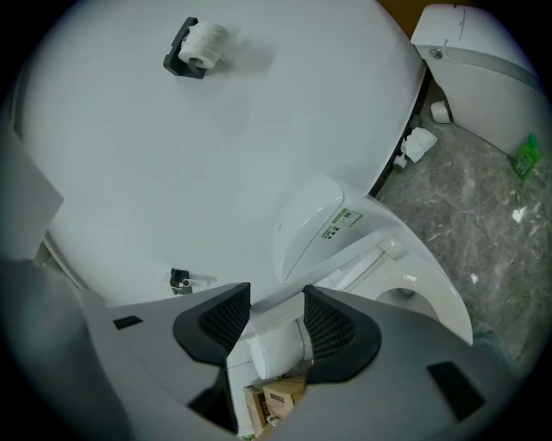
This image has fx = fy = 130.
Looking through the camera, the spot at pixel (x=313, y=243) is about thirty-four centimetres away.
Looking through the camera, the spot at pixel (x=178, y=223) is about fifty-one centimetres away.
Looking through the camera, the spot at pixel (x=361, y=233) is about thirty-three centimetres away.
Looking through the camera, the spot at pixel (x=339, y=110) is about thirty-eight centimetres away.
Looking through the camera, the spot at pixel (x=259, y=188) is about fifty-two centimetres away.
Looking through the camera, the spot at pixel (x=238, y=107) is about thirty-two centimetres away.
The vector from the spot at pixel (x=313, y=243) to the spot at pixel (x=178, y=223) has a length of fifty-seven centimetres.
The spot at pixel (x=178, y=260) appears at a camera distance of sixty-three centimetres.
